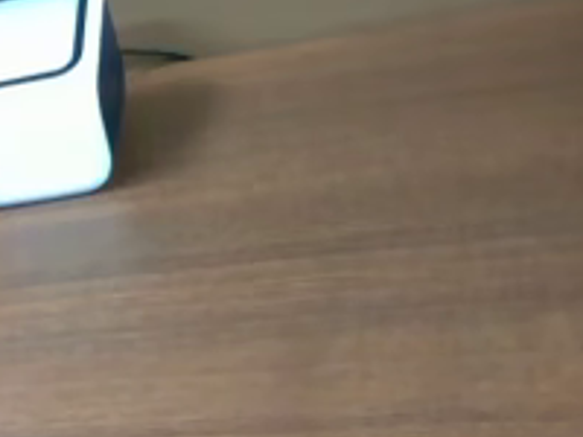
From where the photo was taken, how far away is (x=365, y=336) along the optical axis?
38.2 centimetres

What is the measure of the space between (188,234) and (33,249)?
0.082 metres

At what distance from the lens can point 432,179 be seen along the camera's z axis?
0.462 meters

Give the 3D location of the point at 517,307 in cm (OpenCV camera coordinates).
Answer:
(8.3, 3.2, 38.1)

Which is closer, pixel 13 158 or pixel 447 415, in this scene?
pixel 447 415

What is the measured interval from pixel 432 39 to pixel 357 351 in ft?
0.878

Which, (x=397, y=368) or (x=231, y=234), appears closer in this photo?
(x=397, y=368)

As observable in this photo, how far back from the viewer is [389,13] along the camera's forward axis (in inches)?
24.10

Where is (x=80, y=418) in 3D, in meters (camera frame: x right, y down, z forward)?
(-0.083, 0.077, 0.371)

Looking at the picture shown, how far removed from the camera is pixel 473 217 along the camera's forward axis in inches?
17.06

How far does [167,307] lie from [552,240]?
163 mm

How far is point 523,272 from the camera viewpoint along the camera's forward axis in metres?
0.396

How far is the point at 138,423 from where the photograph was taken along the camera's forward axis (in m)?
0.363

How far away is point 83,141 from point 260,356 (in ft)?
0.569

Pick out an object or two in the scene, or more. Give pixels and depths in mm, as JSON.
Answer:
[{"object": "small white box", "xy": [30, 94], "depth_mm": 485}]

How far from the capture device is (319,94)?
1.821 ft

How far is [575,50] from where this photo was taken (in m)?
0.539

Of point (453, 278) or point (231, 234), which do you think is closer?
point (453, 278)
